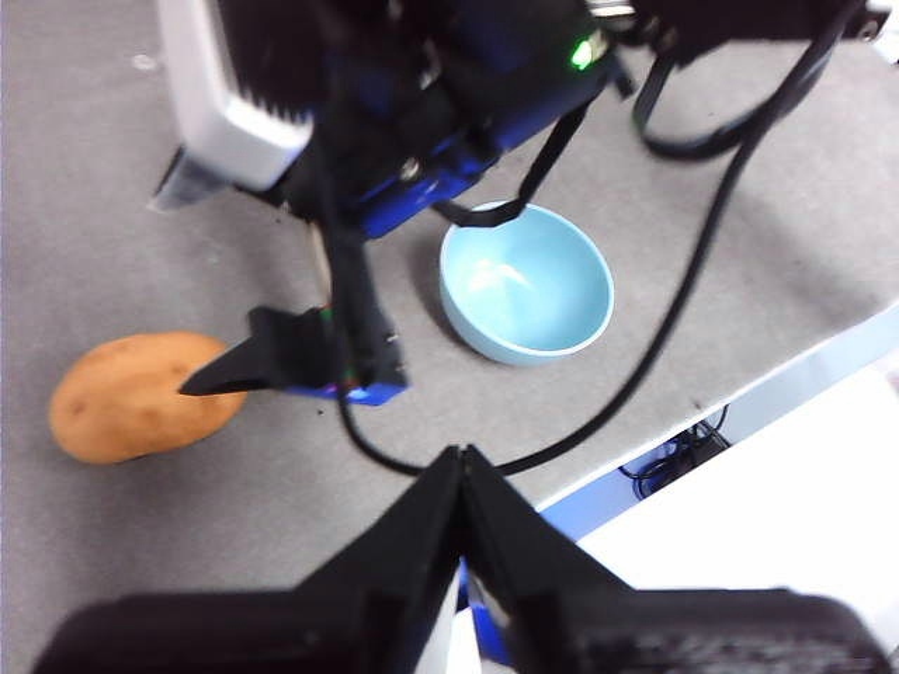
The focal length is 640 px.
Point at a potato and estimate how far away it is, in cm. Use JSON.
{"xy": [120, 407], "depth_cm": 31.0}
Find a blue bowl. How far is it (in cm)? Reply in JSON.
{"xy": [526, 284], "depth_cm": 47.2}
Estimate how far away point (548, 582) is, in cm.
7.9
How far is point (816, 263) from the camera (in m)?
0.585
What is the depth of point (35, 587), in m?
0.312
